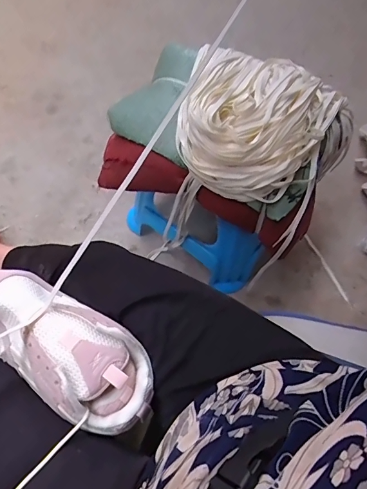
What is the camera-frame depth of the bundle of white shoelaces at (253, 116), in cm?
64.2
